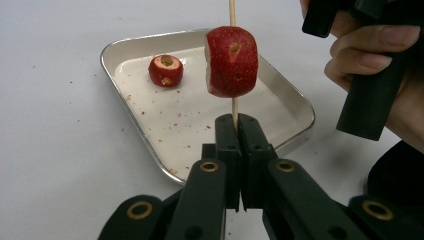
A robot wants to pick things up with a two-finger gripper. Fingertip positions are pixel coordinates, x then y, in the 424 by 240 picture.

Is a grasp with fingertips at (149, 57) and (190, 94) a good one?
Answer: Yes

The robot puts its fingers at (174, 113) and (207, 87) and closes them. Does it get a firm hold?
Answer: No

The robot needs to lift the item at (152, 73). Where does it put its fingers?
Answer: [[135, 72], [193, 81]]

